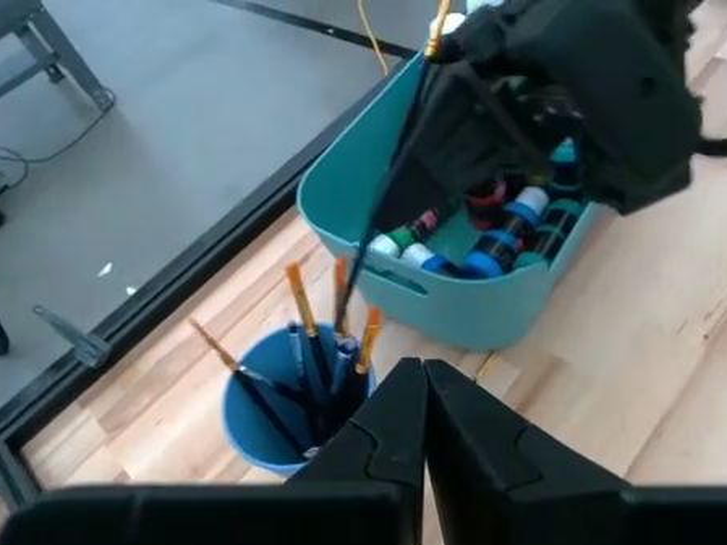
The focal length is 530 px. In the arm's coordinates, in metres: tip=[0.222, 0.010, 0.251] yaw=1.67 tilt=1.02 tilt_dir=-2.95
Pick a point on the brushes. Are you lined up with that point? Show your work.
Brushes: at (316, 350)
Spot straight below the gripper: below the image
Gap right in the image ~ -0.069 m
Gap up in the image ~ 0.110 m
Image right, in the arm's axes = (cos(yaw), sin(yaw)) = (cos(1.67), sin(1.67)) = (-0.099, 0.995)
Image up, in the arm's axes = (-sin(yaw), cos(yaw)) = (-0.995, -0.099)
Move = gap right * image right + gap up * image up = -0.069 * (-0.099, 0.995) + 0.110 * (-0.995, -0.099) = (-0.103, -0.080) m
New position = tip + move = (0.222, 0.010) + (-0.103, -0.080) = (0.119, -0.070) m
Distance to move = sqrt((-0.103)**2 + (-0.080)**2) = 0.130 m
Lined up (within 0.02 m)? 0.130 >= 0.02, so no
